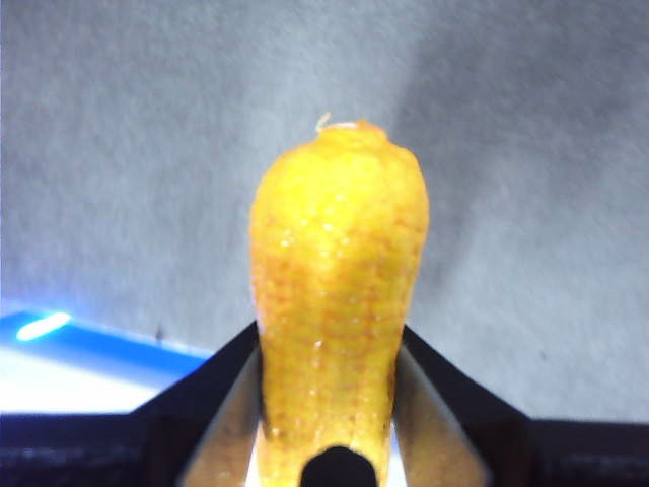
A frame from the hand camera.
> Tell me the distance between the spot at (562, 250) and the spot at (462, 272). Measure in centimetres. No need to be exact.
5 centimetres or so.
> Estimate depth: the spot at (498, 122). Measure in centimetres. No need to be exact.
It's 23 centimetres away.
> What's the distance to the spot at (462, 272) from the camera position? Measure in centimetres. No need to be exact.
I'd estimate 25 centimetres.
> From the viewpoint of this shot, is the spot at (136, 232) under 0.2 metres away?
no
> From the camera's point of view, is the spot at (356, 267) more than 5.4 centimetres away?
yes
